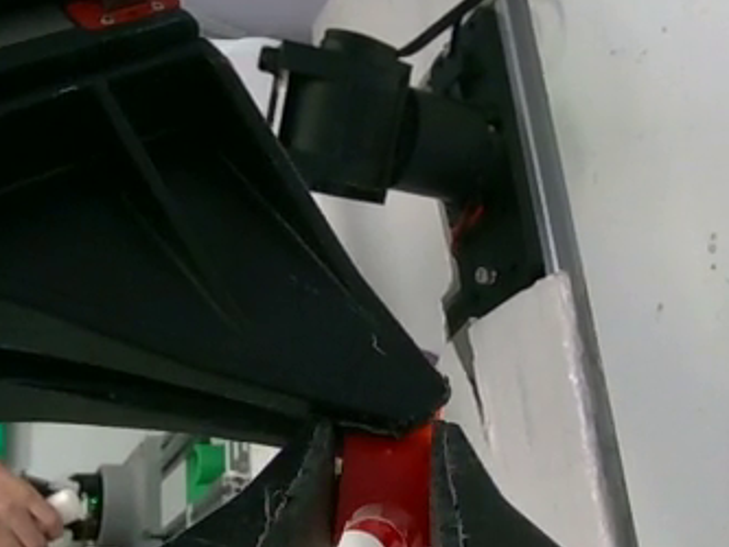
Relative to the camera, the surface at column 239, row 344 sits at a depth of 146 mm.
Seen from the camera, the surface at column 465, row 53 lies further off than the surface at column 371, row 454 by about 430 mm.
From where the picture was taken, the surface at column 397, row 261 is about 662 mm away.
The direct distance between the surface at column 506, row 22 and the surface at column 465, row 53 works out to 38 mm.
